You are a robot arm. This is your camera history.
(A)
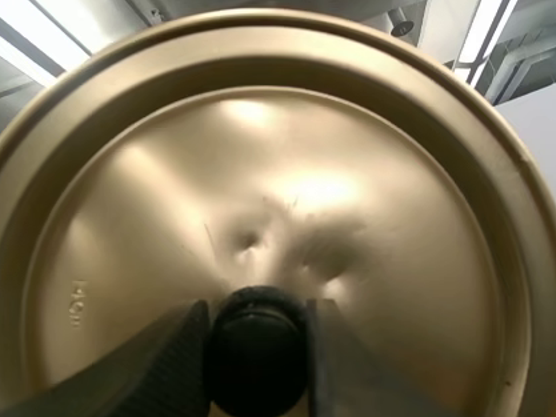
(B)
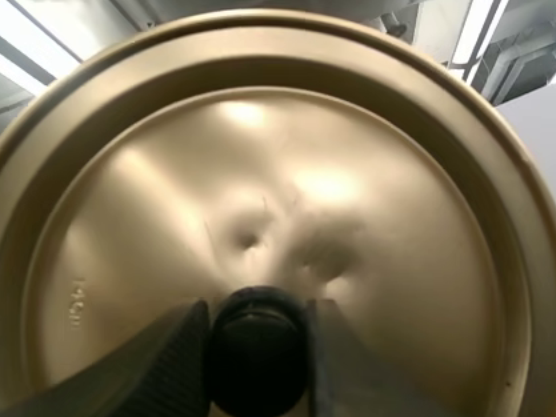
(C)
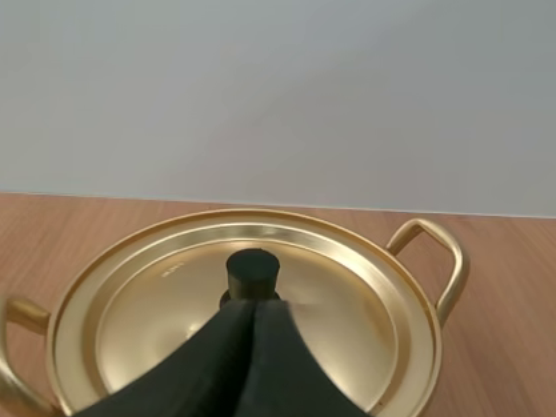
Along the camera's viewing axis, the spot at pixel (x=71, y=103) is 1.3 feet out.
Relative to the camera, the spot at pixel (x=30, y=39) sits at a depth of 1.2 feet.
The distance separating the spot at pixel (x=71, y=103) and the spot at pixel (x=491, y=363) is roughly 1.1 feet.
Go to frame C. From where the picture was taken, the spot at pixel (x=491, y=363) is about 1.0 feet away.
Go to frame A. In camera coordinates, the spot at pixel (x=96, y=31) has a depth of 7.5 feet.
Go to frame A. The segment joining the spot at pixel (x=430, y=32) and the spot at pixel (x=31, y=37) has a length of 7.0 feet.
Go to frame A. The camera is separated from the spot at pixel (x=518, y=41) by 13.4 feet.
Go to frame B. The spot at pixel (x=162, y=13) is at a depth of 7.3 feet.
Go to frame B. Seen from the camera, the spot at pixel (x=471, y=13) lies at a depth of 8.4 feet.
